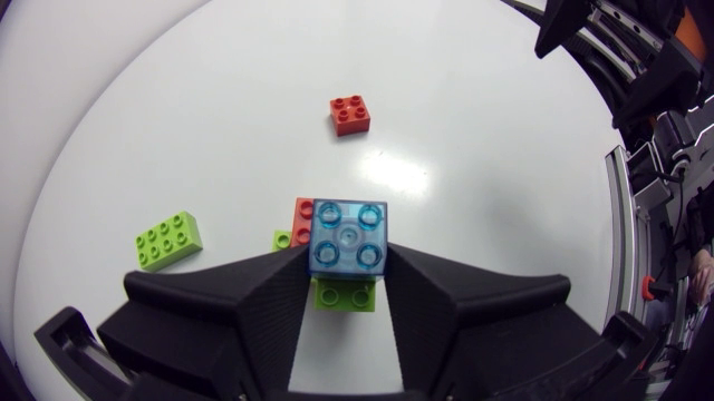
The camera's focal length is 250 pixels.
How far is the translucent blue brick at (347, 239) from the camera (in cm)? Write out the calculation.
Real span ≈ 3.1 cm
Edges: (346, 278), (350, 201)
Span in pixels = sqrt((350 - 346)^2 + (278 - 201)^2) = 77 px
Distance from the camera = focal length * real span / span in pixels = 250 * 3.1 / 77 = 10.1 cm
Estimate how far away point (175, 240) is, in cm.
17.0
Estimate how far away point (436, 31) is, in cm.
34.3
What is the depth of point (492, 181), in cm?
21.8
